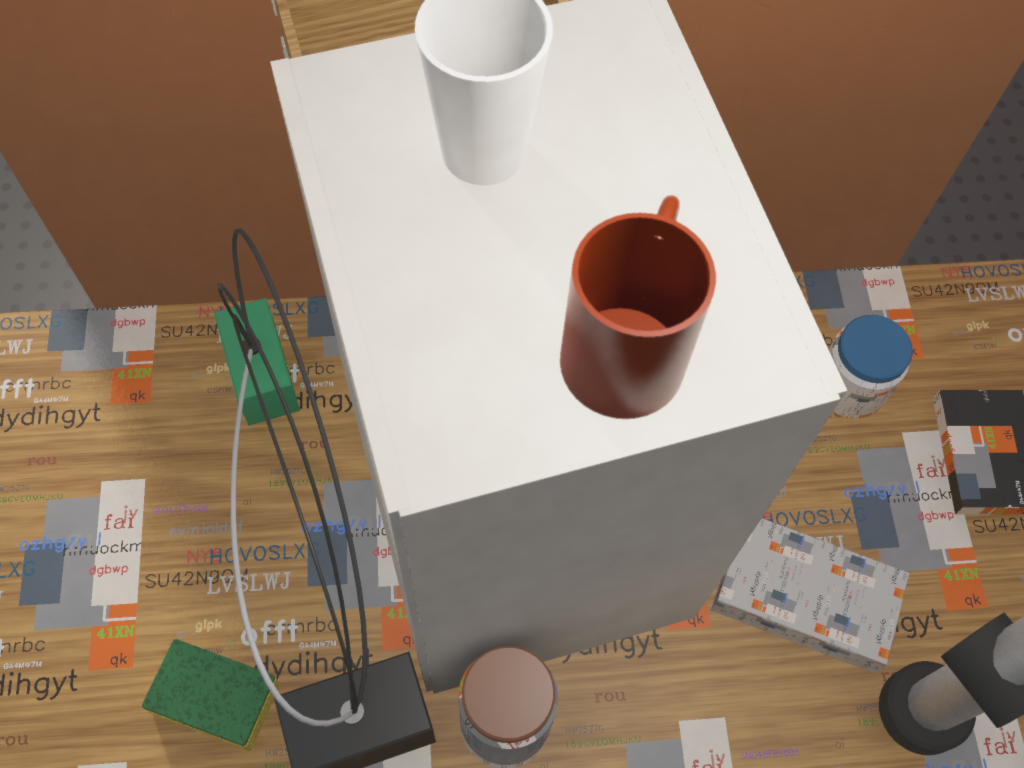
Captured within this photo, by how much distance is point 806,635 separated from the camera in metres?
1.051

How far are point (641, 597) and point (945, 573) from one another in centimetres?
35.4

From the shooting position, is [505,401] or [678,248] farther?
[505,401]

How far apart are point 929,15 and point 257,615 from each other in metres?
0.908

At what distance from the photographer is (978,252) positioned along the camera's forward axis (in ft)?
7.783

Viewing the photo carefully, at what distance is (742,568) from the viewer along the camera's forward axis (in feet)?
3.522

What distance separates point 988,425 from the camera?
116.1 cm

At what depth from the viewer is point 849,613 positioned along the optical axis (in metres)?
1.058

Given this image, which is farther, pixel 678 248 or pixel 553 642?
pixel 553 642

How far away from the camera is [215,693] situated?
1014mm

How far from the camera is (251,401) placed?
1.118m

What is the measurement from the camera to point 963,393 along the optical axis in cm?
117.6

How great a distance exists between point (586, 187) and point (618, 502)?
0.194 m

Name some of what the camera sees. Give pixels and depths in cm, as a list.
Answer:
- box [983, 449]: 114.9 cm

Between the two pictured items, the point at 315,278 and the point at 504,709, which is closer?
the point at 504,709

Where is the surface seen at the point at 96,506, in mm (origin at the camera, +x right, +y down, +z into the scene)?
(-405, 119, 1123)

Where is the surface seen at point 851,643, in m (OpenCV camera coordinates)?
(0.308, 0.235, 1.045)

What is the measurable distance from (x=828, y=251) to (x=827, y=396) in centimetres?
101.4
